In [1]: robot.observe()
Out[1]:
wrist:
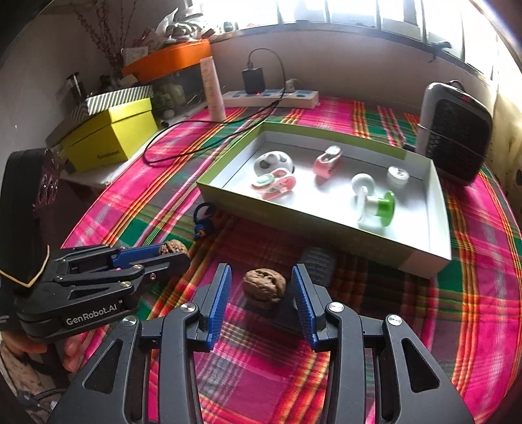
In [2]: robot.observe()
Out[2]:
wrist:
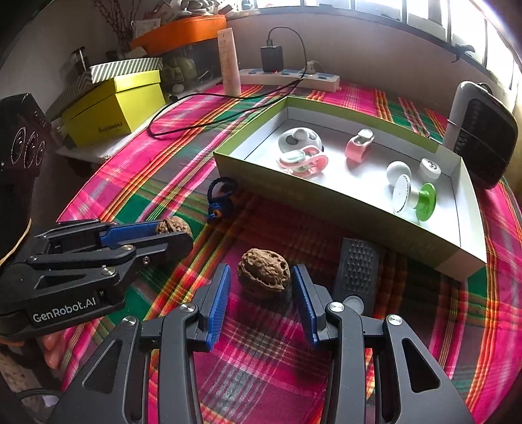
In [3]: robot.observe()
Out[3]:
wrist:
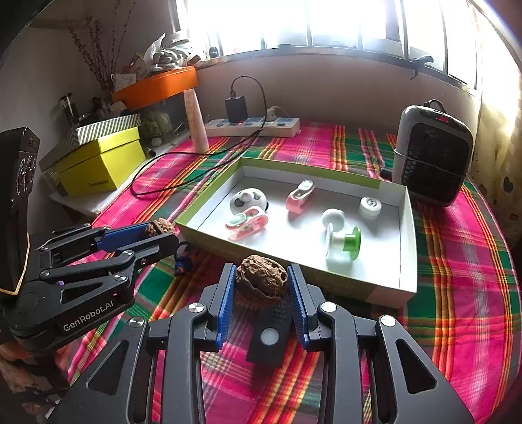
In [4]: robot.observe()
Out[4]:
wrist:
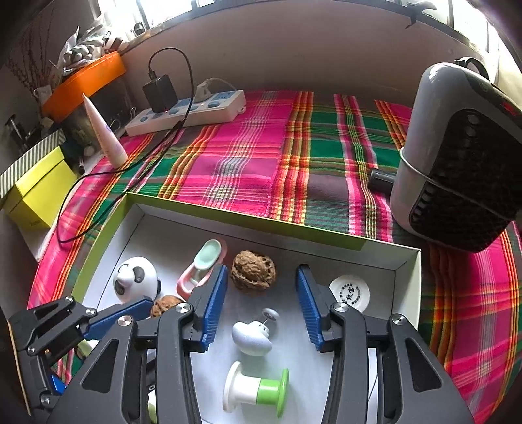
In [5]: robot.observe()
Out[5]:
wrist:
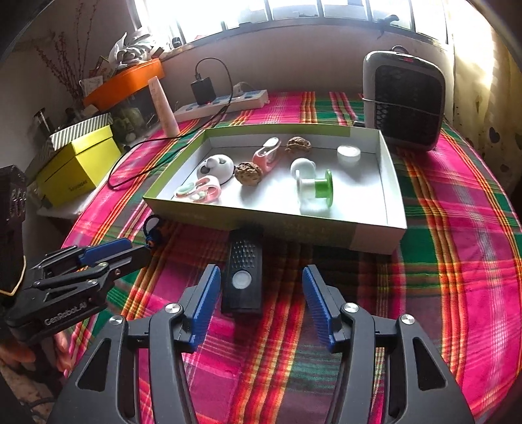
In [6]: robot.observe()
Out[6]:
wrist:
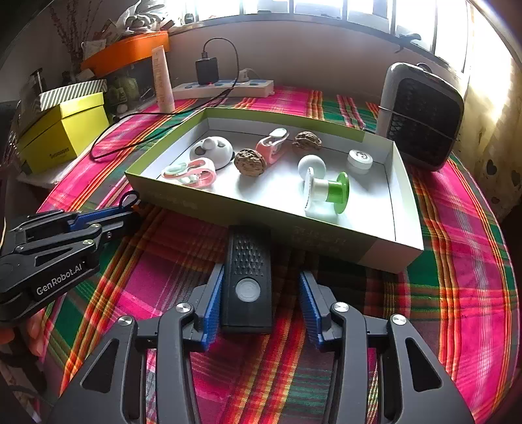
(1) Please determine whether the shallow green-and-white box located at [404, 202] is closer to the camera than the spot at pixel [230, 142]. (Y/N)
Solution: Y
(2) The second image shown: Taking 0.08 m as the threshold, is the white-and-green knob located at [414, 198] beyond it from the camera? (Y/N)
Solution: Y
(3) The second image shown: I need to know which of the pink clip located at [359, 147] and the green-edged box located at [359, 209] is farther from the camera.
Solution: The pink clip
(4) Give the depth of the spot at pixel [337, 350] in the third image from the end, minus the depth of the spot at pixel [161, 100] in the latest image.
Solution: -0.246 m
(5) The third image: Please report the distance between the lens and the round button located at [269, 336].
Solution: 0.126 m
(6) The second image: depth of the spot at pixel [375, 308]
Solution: 0.104 m
